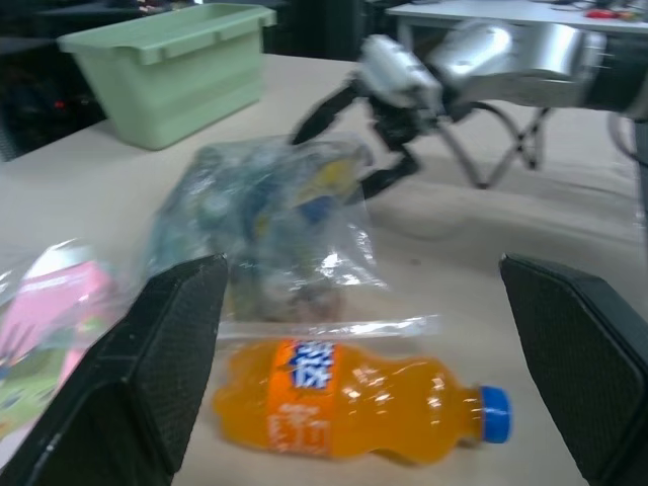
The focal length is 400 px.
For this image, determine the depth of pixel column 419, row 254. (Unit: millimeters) The z-distance from the camera to pixel column 419, row 254 is 341 mm.
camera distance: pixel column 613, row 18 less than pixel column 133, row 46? No
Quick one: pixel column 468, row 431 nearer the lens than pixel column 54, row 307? Yes
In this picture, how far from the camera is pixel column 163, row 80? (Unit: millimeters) The camera sees pixel column 163, row 80 at a depth of 509 mm.
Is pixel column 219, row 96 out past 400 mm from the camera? Yes
